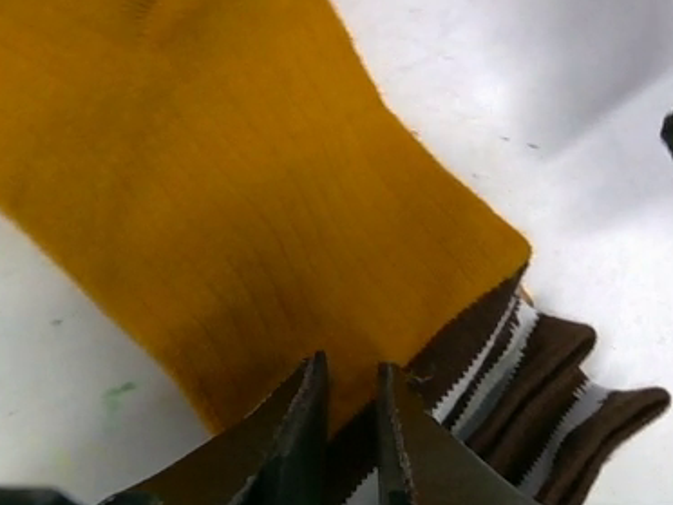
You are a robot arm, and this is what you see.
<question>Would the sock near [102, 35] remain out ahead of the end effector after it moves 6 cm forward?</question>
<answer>no</answer>
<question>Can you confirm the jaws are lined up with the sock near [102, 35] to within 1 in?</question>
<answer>no</answer>
